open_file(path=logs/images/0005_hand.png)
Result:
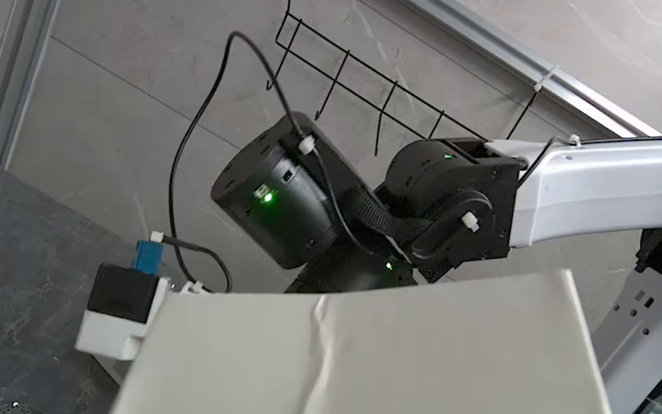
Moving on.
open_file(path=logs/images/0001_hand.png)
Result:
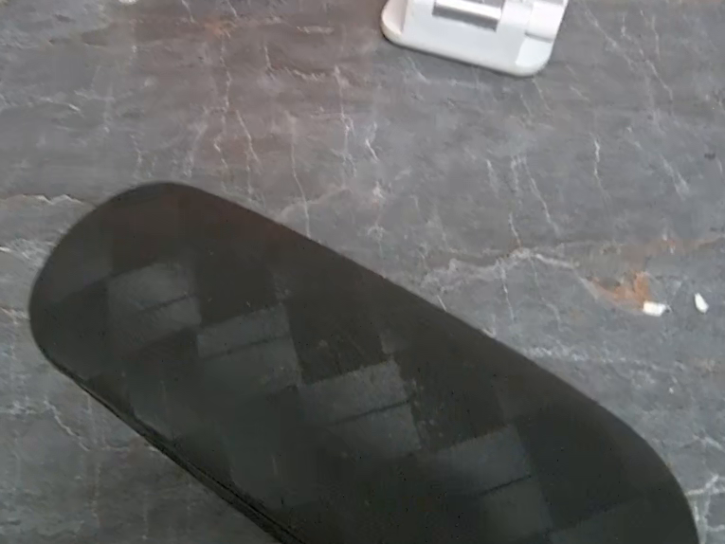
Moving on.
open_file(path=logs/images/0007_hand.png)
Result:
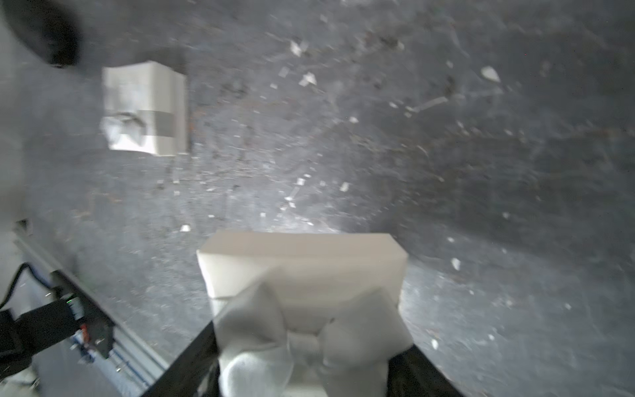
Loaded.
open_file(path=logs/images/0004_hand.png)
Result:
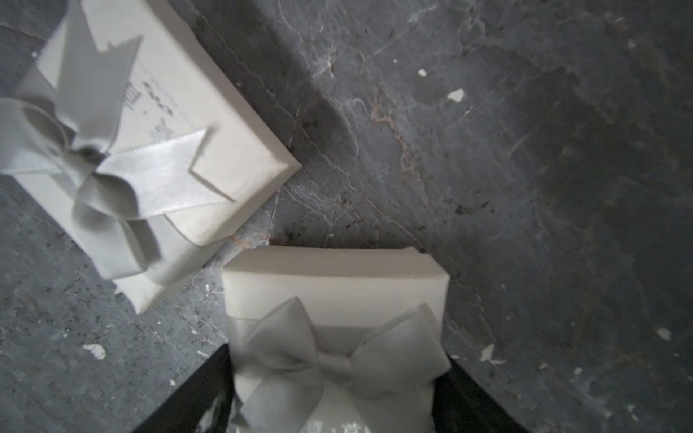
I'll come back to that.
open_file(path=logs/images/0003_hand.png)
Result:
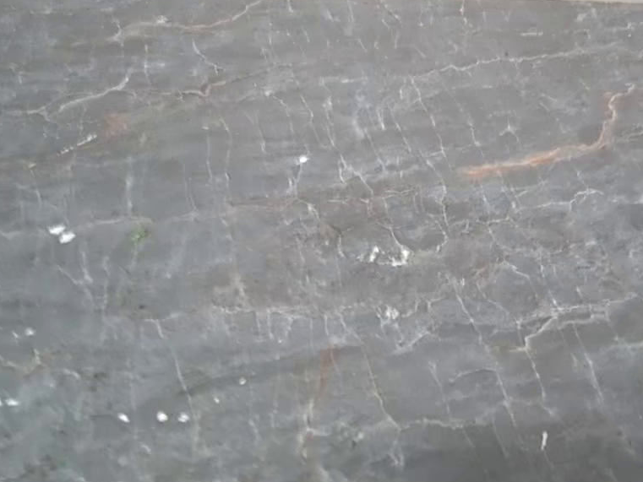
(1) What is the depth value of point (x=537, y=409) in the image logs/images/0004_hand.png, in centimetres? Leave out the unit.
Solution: 11.8
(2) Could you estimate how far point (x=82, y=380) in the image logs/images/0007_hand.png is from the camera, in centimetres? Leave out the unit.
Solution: 44.8
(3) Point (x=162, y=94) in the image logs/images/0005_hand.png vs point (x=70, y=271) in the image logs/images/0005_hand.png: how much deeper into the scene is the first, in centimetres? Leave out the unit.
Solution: 15.1
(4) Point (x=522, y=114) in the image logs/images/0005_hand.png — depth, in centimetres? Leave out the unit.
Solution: 67.3
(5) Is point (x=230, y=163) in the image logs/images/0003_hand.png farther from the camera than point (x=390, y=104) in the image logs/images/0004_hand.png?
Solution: yes
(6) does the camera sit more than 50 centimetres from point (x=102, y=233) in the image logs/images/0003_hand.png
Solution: no
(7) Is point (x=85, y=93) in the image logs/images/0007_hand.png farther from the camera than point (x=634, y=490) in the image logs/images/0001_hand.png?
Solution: yes
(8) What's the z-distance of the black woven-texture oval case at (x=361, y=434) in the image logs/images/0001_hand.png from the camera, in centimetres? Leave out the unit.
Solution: 14.1
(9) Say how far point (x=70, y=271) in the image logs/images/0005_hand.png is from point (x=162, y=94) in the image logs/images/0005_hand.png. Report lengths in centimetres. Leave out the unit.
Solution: 27.9
